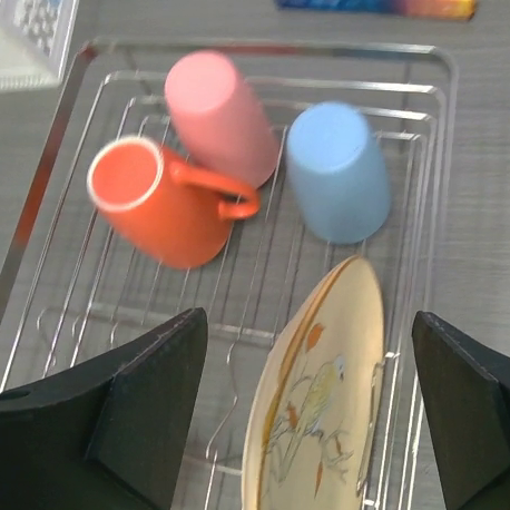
1. Would shifting the orange mug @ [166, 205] to the left, in the camera's view, reduce its clearance from the light blue cup @ [337, 175]?
no
2. Suppose the robot wants the orange mug dead centre in its view. Should it rotate the camera right or left?
left
3. Which half of the picture (right or left) would you mask so that the light blue cup @ [337, 175] stays visible?
left
